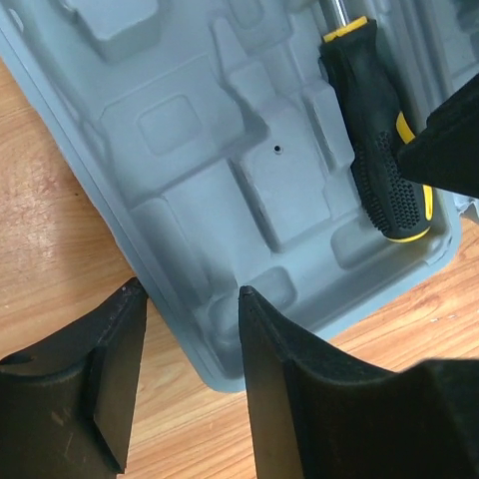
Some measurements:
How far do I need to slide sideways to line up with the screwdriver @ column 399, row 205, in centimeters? 7.7 cm to the right
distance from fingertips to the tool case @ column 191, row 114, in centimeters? 6.5 cm
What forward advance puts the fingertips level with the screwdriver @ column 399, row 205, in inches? 0.9 in
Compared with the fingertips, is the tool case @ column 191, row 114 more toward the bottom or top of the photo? top
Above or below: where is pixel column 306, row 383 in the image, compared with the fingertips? below
